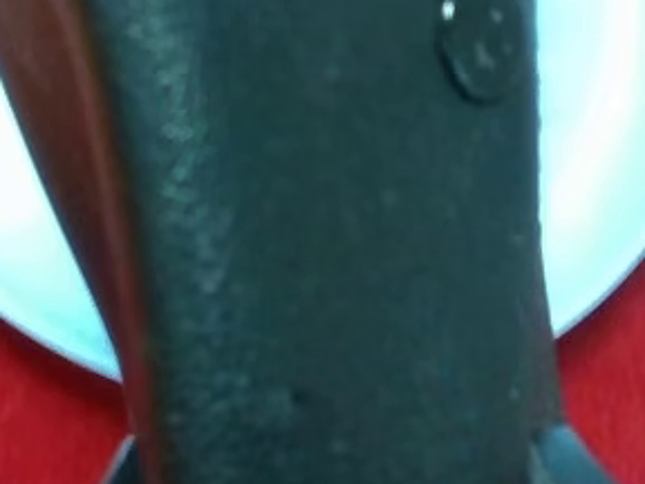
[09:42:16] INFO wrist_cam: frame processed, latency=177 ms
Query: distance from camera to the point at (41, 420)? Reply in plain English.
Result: Somewhere near 0.293 m.
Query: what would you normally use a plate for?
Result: serving or holding food
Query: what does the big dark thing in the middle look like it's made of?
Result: it looks like leather or a leather-like material, though the blur makes it hard to be sure.
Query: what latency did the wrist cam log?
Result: 177 ms
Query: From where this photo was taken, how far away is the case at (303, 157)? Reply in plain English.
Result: That's 0.085 m.
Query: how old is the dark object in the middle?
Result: i can't tell its age from a photo.
